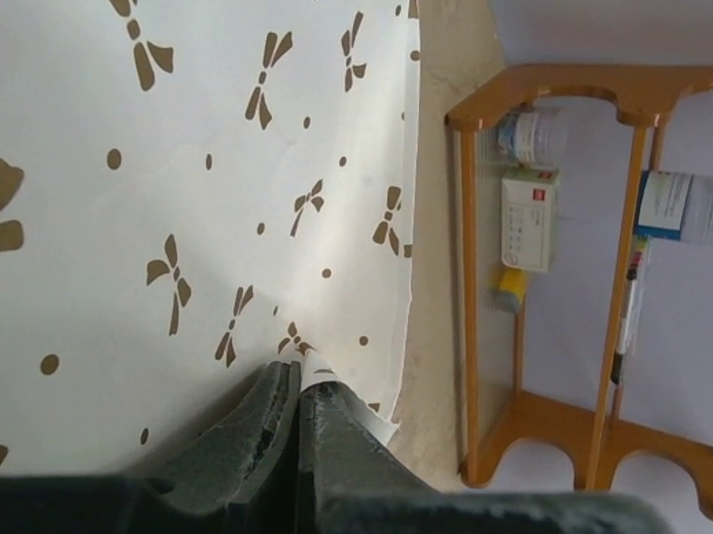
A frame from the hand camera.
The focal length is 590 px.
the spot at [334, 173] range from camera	155 mm.
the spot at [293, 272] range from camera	148 mm.
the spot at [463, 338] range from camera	698 mm.
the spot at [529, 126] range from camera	594 mm.
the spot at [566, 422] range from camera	834 mm.
